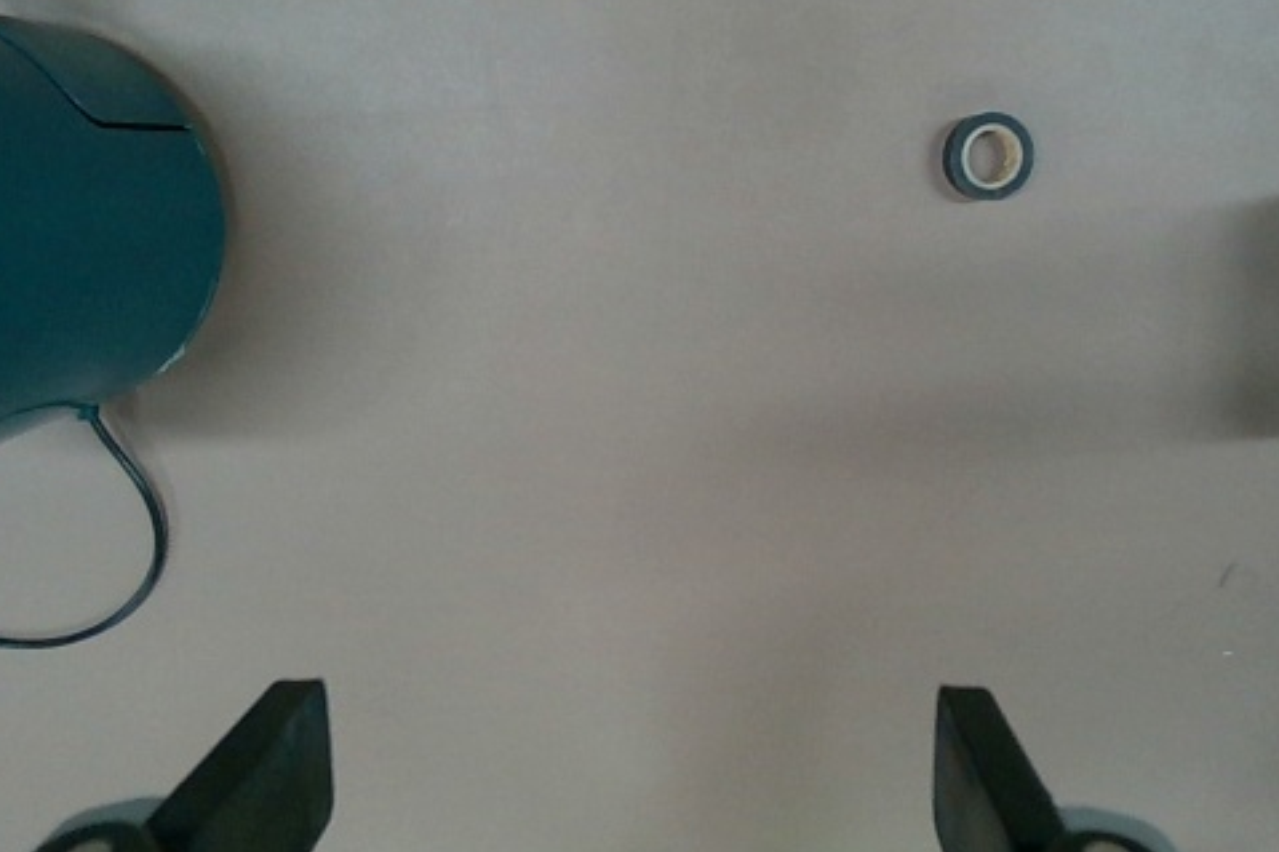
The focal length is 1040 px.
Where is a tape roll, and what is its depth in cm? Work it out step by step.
Position in the image: (989, 148)
Edges: (943, 156), (1032, 156)
Size in pixels = 1032 − 943 = 89 px
Actual size ≈ 5.7 cm
Distance from the camera = focal length × actual size / size in pixels = 1040 × 5.7 / 89 = 66.6 cm
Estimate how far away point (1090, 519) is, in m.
0.695
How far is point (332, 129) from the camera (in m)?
0.633
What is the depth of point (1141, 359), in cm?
67.6
